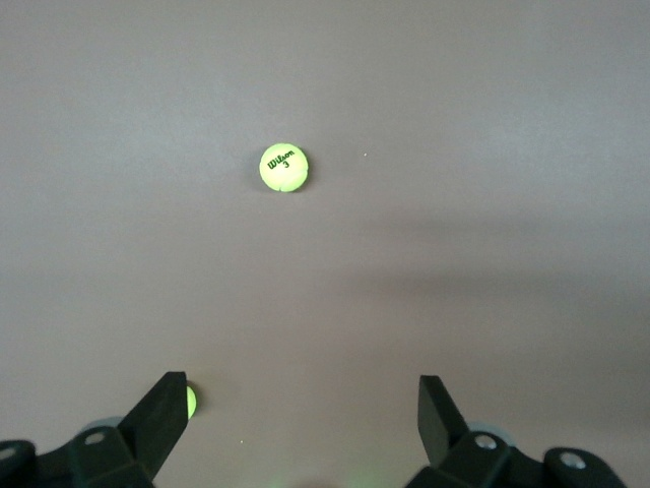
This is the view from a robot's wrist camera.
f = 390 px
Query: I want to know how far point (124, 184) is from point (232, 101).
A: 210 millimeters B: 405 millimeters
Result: A
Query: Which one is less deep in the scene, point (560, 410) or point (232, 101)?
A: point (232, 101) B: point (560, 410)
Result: A
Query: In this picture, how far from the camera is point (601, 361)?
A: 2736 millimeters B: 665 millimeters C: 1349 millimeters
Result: B
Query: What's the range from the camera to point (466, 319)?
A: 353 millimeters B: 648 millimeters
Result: B
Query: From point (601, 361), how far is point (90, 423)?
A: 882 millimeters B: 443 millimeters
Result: A
